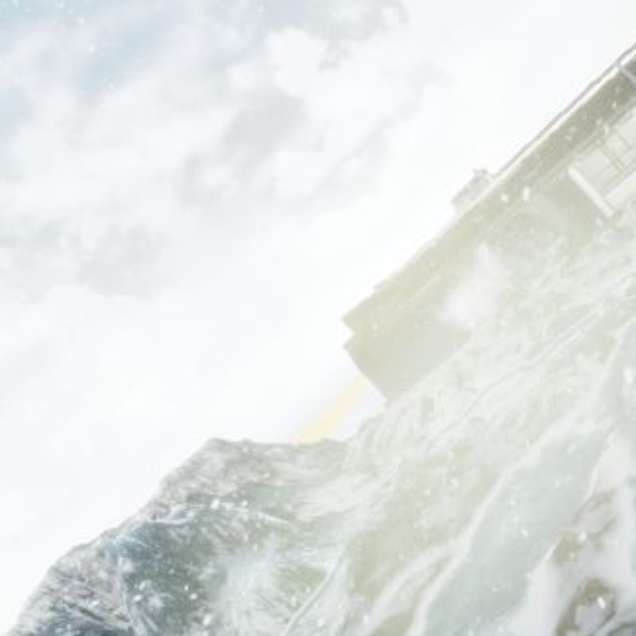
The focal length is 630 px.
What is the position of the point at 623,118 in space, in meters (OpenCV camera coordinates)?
(12.19, -7.94, 23.31)

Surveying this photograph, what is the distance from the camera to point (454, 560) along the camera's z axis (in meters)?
12.5

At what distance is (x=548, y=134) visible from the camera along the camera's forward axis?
89.8ft

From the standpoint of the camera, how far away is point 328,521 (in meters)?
23.7

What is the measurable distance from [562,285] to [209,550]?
16370 millimetres

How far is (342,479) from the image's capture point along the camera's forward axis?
83.5ft

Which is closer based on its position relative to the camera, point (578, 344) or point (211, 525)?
point (578, 344)

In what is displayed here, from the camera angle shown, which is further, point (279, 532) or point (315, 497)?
point (315, 497)

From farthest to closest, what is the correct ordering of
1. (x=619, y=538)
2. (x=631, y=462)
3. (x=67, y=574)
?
(x=67, y=574) → (x=631, y=462) → (x=619, y=538)

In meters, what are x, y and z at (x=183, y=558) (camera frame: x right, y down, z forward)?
(-4.66, 8.75, 24.03)

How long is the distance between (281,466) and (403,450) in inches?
291

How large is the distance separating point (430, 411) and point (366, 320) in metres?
9.77

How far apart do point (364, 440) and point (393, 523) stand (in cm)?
1294

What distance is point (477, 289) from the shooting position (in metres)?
28.2

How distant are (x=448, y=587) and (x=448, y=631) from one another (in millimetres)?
1193

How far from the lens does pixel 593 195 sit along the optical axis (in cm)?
2464

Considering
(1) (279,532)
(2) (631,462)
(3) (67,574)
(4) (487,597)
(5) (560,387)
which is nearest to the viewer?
(2) (631,462)

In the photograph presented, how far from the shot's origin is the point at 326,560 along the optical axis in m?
19.8

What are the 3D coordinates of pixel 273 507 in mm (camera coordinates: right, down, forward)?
(-1546, 7539, 25699)

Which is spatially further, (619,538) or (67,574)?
(67,574)

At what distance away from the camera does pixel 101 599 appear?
25.5 meters

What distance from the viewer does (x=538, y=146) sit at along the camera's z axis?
2749 centimetres

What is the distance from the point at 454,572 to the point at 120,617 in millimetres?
16792
